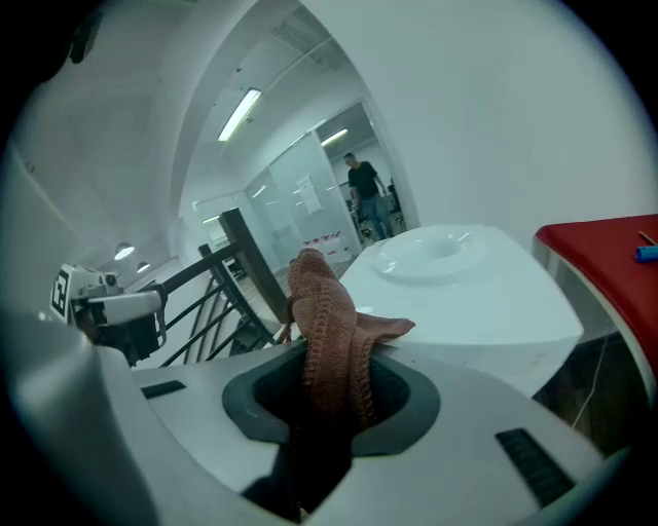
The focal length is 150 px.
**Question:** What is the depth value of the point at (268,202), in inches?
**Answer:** 132.8 inches

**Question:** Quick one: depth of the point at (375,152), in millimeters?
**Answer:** 4305 millimeters

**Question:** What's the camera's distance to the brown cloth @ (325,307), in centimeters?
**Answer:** 9.4 centimeters

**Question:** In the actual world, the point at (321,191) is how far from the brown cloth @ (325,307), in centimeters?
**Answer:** 289.7 centimeters

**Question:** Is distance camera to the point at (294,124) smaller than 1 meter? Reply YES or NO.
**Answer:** NO

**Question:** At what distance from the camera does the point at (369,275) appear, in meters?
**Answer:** 0.243 meters

